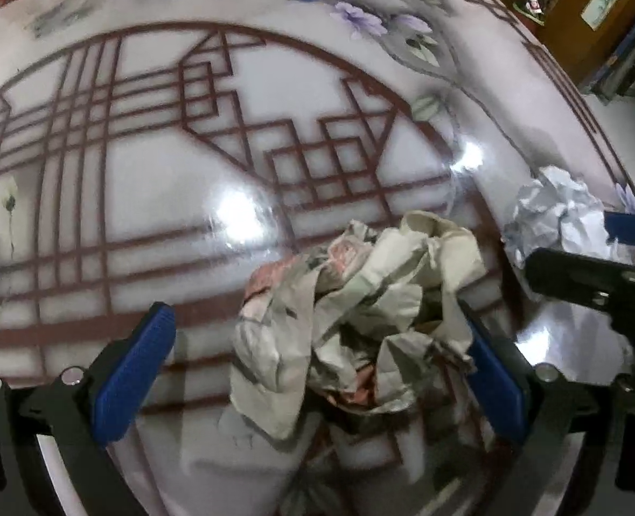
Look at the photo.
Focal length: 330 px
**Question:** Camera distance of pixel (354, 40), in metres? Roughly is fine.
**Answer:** 0.20

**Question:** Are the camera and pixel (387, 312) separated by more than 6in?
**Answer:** no

